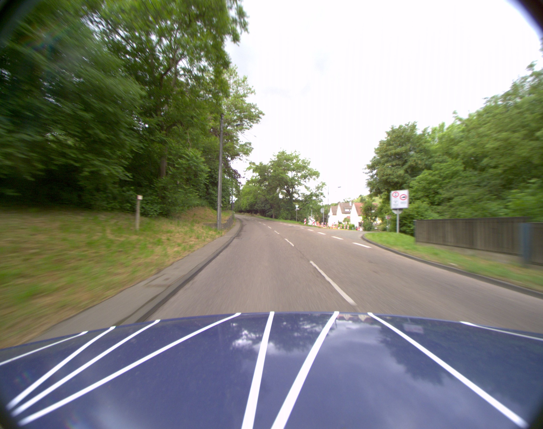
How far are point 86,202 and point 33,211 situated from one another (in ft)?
6.34

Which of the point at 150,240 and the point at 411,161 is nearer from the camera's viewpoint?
the point at 150,240

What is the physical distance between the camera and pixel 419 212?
62.0 ft

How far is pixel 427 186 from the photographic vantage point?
20389mm

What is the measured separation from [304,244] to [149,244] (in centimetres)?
741

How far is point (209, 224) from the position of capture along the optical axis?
15.4m

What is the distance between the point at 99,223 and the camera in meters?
8.12

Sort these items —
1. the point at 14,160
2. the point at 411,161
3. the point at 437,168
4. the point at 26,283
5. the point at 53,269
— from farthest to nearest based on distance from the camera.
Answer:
the point at 411,161 > the point at 437,168 > the point at 14,160 > the point at 53,269 > the point at 26,283

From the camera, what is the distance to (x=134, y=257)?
609cm

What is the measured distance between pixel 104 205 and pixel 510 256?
1522cm

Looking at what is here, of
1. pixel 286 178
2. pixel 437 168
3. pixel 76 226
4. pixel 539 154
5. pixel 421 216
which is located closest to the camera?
pixel 76 226

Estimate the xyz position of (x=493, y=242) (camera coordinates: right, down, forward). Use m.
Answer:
(6.19, 0.73, 5.33)

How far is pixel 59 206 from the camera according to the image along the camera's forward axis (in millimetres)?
8488

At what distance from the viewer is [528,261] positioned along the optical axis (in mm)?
4549

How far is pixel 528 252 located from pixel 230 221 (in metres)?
20.3

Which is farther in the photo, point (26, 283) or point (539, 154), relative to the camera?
point (539, 154)

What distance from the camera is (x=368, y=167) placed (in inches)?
1157

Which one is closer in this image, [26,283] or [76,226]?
[26,283]

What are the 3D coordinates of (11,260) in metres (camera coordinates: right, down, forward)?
(-5.87, 0.97, 4.28)

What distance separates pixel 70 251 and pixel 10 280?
1.90 meters

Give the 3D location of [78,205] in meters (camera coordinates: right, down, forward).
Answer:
(-9.32, -0.52, 9.13)

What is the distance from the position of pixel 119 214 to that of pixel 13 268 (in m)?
6.73

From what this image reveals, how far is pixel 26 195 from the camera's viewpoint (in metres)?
8.11
